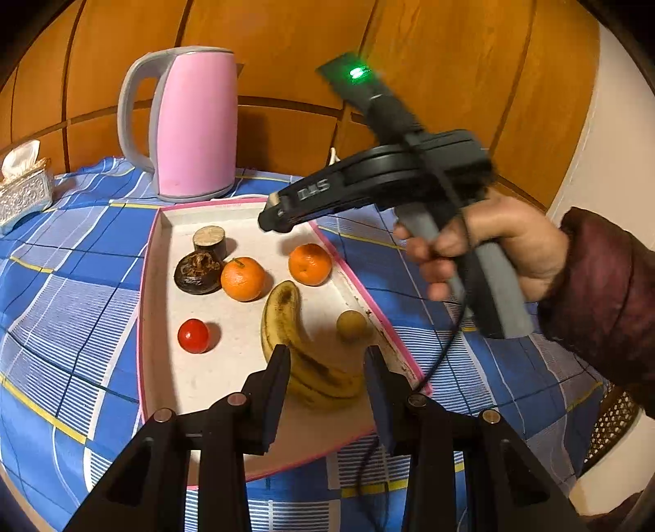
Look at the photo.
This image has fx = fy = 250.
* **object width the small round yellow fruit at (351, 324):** 26 millimetres.
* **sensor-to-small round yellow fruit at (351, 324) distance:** 206 millimetres.
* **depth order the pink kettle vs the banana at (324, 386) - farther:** The pink kettle.
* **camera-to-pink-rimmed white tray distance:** 150 millimetres.
